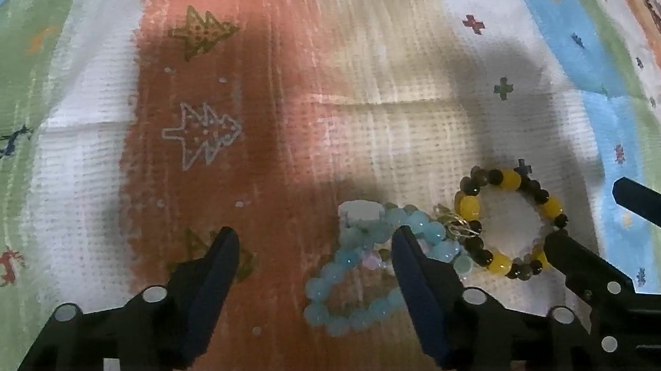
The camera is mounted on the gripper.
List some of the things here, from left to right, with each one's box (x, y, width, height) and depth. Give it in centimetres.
light blue bead bracelet: [303, 204, 170, 133]; 15.1 cm
black and yellow bracelet: [455, 166, 113, 115]; 16.4 cm

